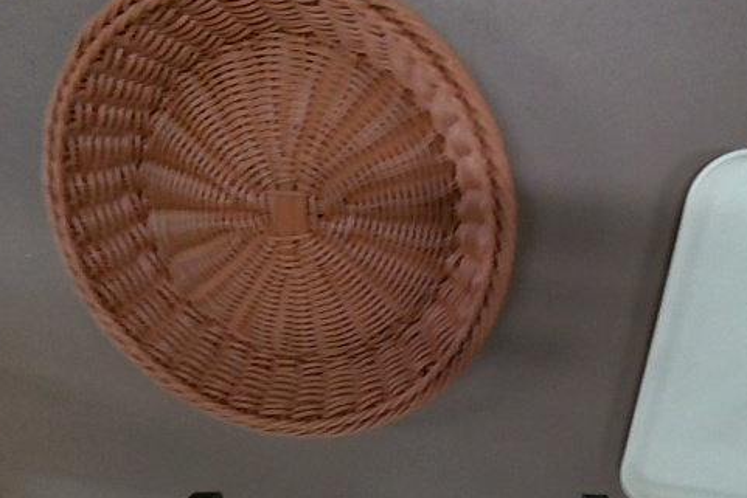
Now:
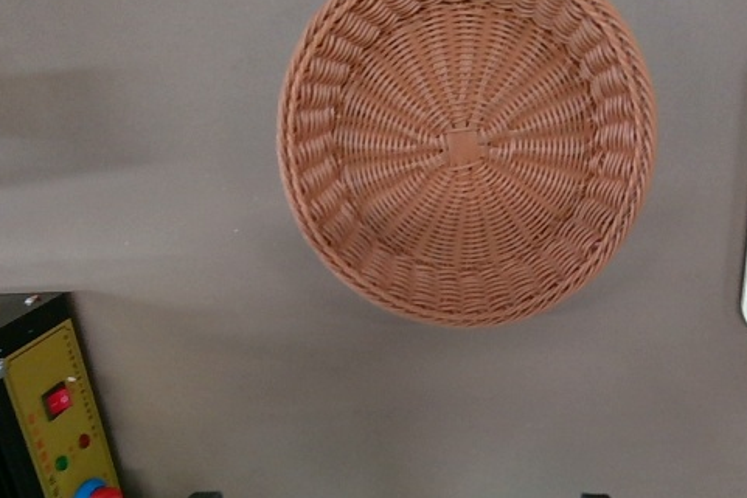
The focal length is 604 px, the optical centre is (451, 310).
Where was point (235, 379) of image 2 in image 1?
[21, 421]
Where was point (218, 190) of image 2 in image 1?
[9, 204]
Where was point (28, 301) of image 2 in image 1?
out of view
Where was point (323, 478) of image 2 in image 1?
out of view
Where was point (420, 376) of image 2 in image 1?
[231, 463]
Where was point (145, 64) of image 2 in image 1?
out of view
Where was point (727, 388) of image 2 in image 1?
out of view
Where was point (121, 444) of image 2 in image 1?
out of view
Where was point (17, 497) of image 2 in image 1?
out of view
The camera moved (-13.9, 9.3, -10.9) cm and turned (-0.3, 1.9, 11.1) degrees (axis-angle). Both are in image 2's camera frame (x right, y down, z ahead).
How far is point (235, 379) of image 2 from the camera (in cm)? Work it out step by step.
Same point in image 1: (21, 421)
Lens distortion: small
Without the rotation = (21, 421) rotated by (0.3, -1.9, -11.1) degrees = (21, 505)
Parallax in x = 21 - 235 = -214 px
Pixels from centre = 21 - 451 = -430 px
Depth = (focal length * move right - pixels from centre * move ahead) / parallax = (604 * (-13.9) - (-430) * (-10.9)) / (-214) = (-8395.6 - 4687) / (-214) = -13082.6 / (-214) = 61.1 cm
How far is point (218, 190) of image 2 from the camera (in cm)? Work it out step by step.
Same point in image 1: (9, 204)
Lens distortion: small
Without the rotation = (9, 204) rotated by (0.3, -1.9, -11.1) degrees = (-36, 289)
Parallax in x = -36 - 218 = -254 px
Pixels from centre = -36 - 451 = -487 px
Depth = (focal length * move right - pixels from centre * move ahead) / parallax = (604 * (-13.9) - (-487) * (-10.9)) / (-254) = (-8395.6 - 5308.3) / (-254) = -13703.9 / (-254) = 54.0 cm
